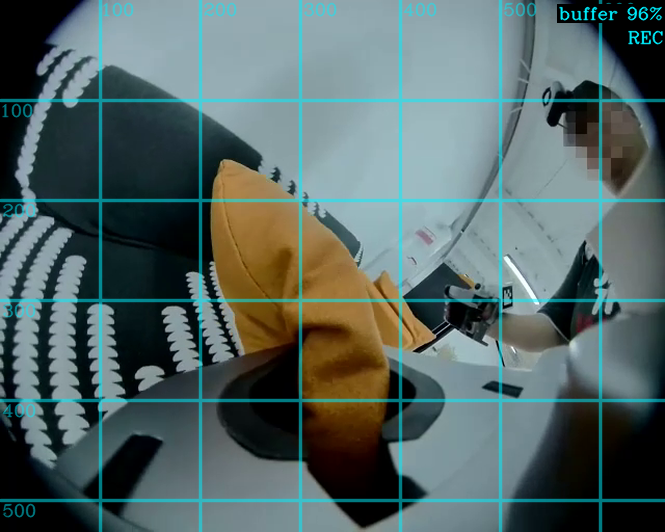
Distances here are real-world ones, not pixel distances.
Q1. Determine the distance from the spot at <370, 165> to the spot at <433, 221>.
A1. It's about 0.876 m.

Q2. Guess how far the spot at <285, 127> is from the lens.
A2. Estimated at 0.307 m.

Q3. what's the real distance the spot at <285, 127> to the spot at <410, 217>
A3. About 1.047 m, straight-line.

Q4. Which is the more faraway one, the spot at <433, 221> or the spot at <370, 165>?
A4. The spot at <433, 221> is further.

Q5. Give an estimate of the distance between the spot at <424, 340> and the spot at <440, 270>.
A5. Straight line: 0.498 m.

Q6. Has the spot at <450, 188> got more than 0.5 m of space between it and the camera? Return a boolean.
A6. True

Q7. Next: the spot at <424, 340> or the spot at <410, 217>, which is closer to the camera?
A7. The spot at <424, 340> is closer.

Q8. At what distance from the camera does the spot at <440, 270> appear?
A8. About 0.971 m from the camera.

